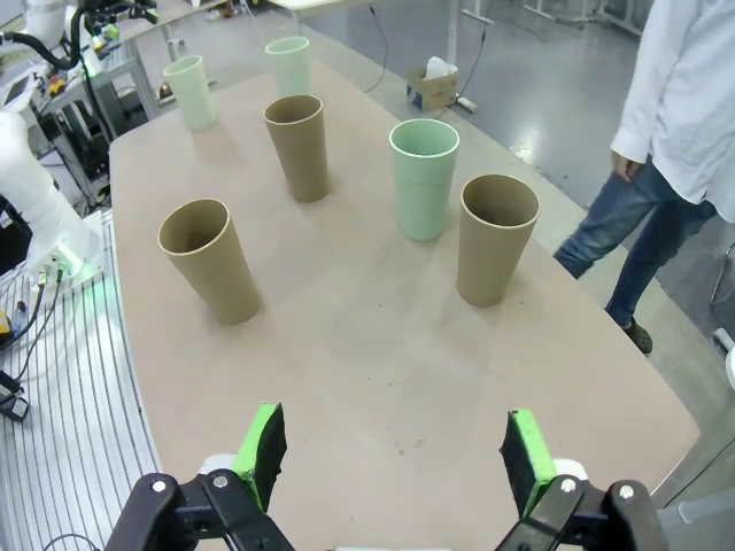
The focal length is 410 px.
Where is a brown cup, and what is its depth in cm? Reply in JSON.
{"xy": [496, 238], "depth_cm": 40.3}
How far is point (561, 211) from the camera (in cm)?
183.3
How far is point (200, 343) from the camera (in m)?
0.521
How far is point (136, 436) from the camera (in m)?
0.587
